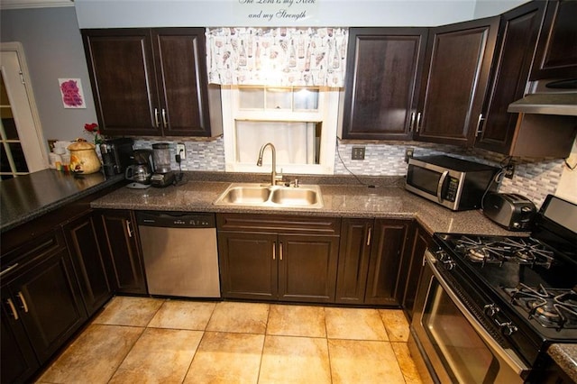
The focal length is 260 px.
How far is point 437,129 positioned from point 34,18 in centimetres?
329

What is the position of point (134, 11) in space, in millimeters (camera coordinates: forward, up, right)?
(1870, 1299, -1105)

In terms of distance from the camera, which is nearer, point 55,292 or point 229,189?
point 55,292

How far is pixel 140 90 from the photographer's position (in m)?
1.97

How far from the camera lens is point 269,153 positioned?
2.45 m

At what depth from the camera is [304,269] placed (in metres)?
2.00

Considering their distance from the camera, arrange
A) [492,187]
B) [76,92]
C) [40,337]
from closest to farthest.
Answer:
1. [40,337]
2. [492,187]
3. [76,92]

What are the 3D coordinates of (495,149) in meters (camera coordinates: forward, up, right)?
(1.52, 0.25, 1.21)

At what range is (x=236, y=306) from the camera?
83.9 inches

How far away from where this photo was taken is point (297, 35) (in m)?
1.84

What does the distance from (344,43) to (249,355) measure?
2226 millimetres

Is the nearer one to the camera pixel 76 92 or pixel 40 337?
pixel 40 337

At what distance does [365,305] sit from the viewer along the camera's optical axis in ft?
6.91

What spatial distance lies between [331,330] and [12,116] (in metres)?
3.37

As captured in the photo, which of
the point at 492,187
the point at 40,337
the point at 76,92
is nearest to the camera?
the point at 40,337

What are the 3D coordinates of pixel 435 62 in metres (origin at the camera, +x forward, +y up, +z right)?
(1.77, 0.88, 1.00)

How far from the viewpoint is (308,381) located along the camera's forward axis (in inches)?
61.6

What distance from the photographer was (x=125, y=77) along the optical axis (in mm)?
1952

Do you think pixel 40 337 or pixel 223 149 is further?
pixel 223 149

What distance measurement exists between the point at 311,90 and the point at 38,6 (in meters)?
2.30

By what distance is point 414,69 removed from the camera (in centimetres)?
184

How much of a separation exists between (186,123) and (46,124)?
1.46 m

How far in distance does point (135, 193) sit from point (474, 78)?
2.53m
